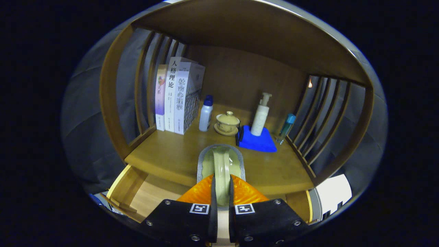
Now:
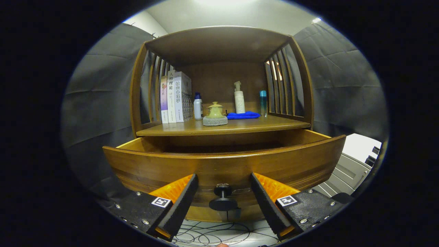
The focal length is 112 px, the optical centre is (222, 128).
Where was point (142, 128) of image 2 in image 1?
[129, 149]
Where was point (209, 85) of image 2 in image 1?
[229, 81]
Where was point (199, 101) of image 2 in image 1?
[208, 109]
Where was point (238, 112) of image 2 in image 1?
[253, 132]
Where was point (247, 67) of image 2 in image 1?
[287, 72]
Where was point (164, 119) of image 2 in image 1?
[159, 125]
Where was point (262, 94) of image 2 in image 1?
[289, 120]
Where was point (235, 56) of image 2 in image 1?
[281, 55]
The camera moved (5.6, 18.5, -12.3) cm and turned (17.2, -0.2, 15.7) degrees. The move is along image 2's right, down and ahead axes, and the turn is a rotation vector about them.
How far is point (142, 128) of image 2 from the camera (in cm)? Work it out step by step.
Same point in image 1: (129, 149)
Lens distortion: too large to triangulate
Estimated depth: about 29.2 cm
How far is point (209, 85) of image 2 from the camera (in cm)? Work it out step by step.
Same point in image 1: (229, 81)
Lens distortion: too large to triangulate
Estimated depth: about 56.3 cm
